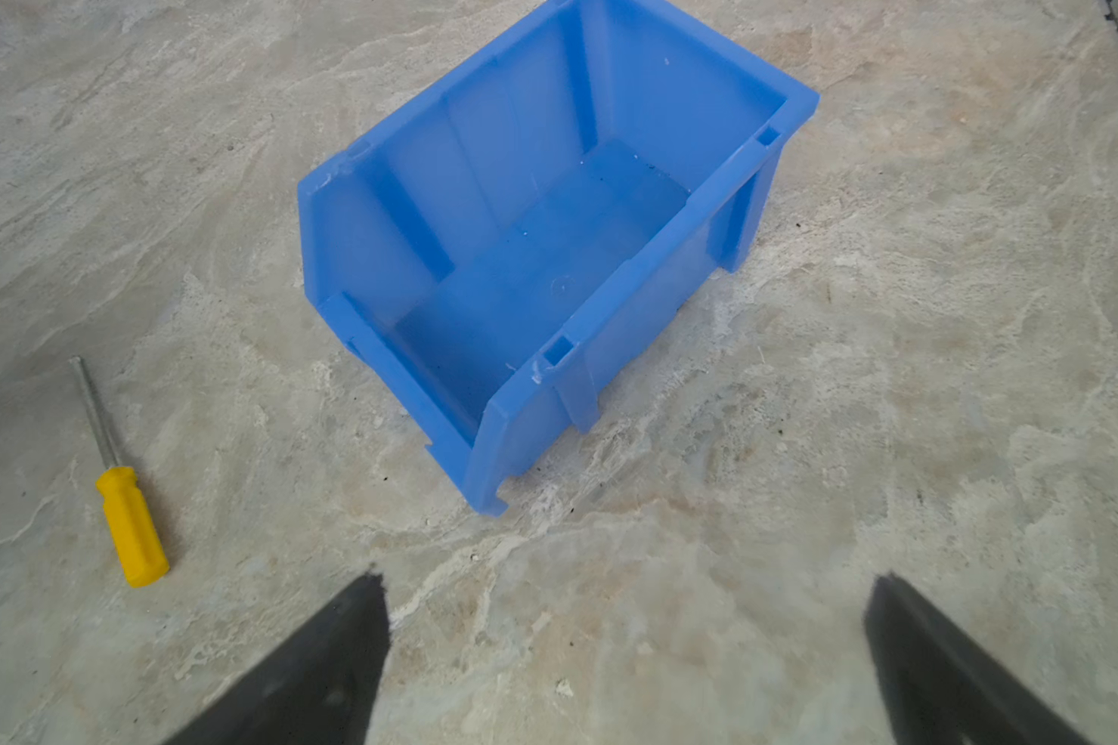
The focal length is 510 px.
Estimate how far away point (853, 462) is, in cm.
28.5
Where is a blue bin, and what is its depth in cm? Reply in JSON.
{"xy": [518, 227], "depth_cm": 35.4}
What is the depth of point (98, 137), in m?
0.413
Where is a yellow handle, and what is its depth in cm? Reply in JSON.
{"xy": [125, 508], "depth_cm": 27.9}
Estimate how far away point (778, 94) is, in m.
0.250
